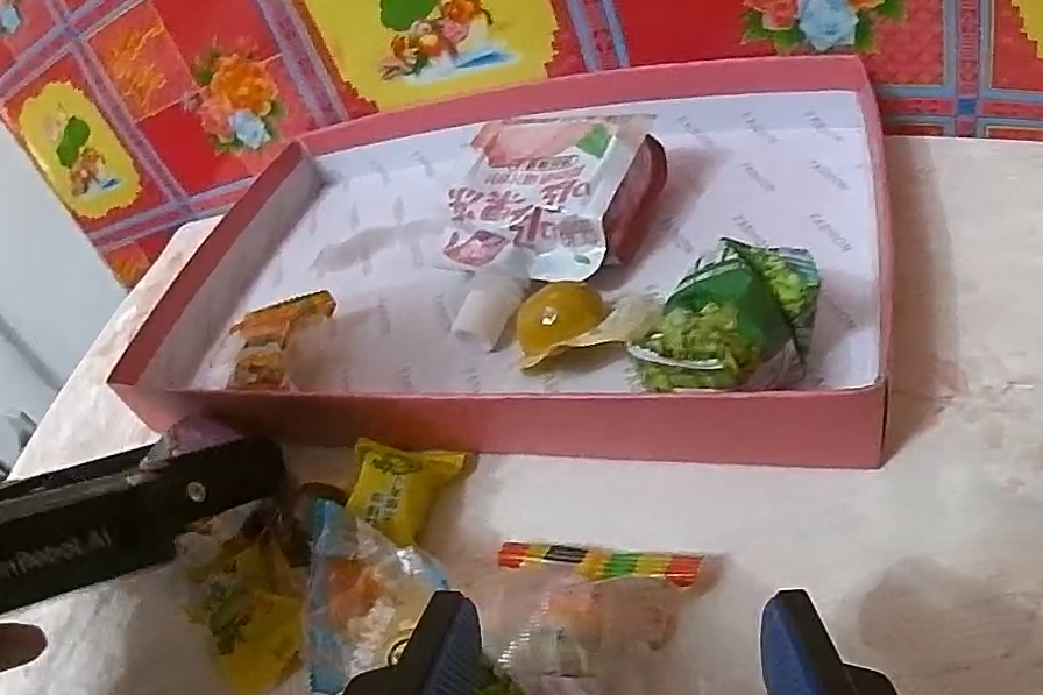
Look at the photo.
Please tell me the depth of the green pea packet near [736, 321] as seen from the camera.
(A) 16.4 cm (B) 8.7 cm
(A)
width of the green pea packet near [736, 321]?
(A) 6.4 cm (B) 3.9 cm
(B)
